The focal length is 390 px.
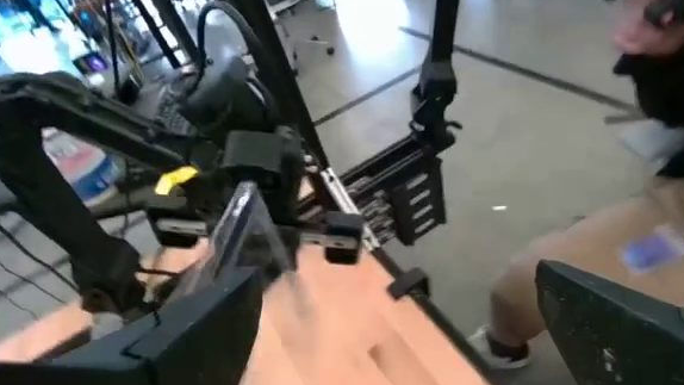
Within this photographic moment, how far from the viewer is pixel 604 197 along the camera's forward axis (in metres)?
1.542

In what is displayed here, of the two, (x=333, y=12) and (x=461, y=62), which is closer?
(x=461, y=62)

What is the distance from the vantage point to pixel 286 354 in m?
0.529

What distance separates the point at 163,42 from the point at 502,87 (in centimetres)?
254.8

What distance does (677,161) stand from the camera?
70.4 cm

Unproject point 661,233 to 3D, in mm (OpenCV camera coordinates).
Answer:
(579, 73, 662)

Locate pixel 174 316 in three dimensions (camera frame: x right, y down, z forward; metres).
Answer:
(-0.032, 0.024, 0.074)

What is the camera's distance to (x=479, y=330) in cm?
124.3

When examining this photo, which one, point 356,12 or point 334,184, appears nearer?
point 334,184

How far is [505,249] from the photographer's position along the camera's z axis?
58.64 inches

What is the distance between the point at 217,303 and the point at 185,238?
0.290 meters

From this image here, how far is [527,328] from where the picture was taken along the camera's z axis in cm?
87.6

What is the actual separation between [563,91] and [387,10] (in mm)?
1950

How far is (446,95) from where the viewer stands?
655 mm

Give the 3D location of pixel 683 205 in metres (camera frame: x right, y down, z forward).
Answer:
(0.625, 0.023, 0.668)

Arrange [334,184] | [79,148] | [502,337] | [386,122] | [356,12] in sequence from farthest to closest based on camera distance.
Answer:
1. [356,12]
2. [386,122]
3. [502,337]
4. [79,148]
5. [334,184]

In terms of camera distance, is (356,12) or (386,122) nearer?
(386,122)

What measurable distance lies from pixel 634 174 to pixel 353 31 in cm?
247.7

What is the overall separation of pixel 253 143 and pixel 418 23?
10.490 ft

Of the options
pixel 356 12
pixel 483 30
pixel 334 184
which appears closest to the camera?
pixel 334 184

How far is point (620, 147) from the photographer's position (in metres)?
1.711

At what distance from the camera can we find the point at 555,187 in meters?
1.644

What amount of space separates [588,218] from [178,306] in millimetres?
907
